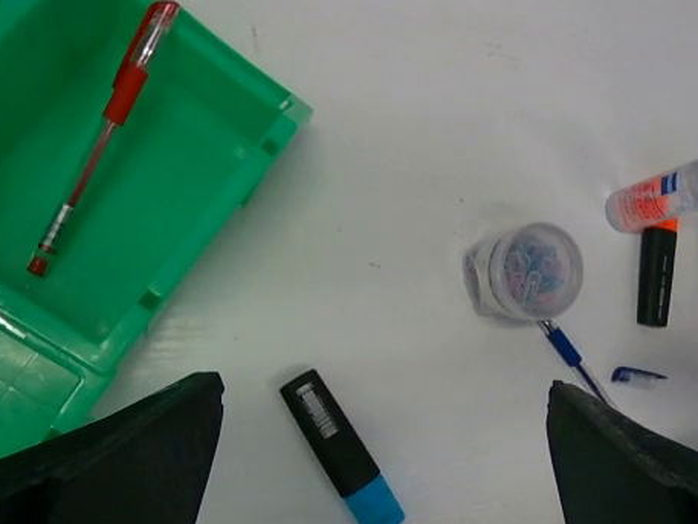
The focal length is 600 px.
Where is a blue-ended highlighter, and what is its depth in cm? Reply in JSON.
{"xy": [341, 454], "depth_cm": 33.9}
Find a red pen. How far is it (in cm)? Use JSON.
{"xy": [132, 77], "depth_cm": 28.4}
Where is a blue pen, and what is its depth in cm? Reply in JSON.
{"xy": [565, 349], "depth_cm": 41.3}
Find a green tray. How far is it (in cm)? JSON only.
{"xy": [23, 38], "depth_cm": 24.6}
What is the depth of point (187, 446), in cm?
12.7
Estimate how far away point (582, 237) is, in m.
0.43
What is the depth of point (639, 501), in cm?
8.9
